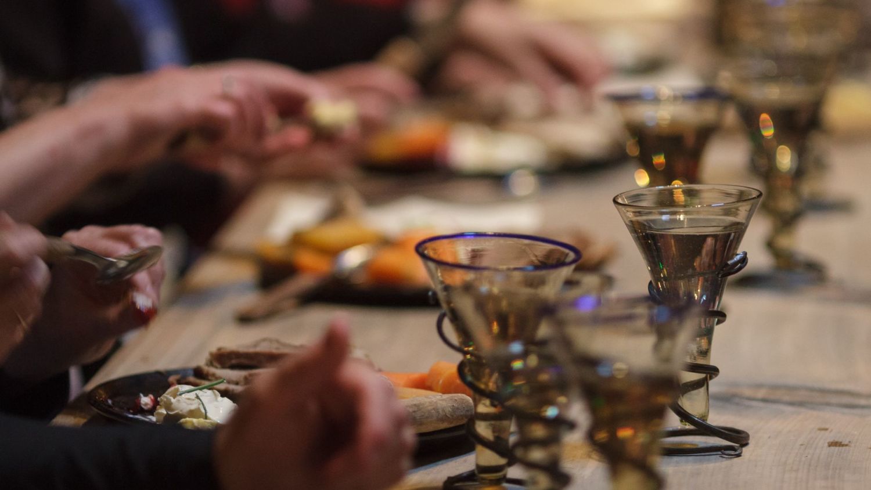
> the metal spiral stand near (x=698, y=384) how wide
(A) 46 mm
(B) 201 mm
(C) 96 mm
(A) 46 mm
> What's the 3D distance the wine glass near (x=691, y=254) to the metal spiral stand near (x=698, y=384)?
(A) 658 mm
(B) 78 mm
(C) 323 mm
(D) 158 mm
(B) 78 mm
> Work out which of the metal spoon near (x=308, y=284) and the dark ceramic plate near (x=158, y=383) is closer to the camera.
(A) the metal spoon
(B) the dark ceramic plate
(B) the dark ceramic plate
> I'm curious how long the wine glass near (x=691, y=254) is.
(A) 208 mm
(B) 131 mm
(B) 131 mm
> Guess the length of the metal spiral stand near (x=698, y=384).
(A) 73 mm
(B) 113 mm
(B) 113 mm
